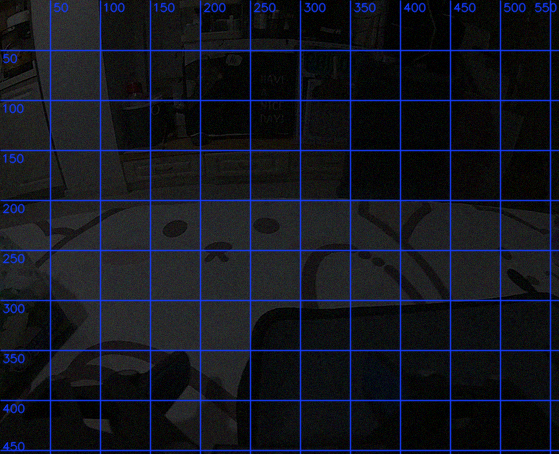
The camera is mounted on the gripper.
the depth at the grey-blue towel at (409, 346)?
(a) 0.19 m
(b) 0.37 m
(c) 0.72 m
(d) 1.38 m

a

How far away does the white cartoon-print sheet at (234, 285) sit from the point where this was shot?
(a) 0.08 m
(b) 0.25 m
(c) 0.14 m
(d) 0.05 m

b

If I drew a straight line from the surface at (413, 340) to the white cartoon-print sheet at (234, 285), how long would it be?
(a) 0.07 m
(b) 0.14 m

b

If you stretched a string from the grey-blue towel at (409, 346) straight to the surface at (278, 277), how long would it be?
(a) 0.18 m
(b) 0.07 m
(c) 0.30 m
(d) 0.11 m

d

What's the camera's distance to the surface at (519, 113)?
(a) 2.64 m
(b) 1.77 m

b

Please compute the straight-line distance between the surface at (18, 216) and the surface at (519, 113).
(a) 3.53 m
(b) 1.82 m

a

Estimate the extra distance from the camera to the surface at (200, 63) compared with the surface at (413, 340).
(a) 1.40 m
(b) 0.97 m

a

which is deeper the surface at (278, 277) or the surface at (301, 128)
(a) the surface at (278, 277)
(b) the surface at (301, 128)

b

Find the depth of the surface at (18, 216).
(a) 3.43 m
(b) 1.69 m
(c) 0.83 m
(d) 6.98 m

b

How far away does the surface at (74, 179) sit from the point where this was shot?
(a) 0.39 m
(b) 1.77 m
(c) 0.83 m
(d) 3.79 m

b

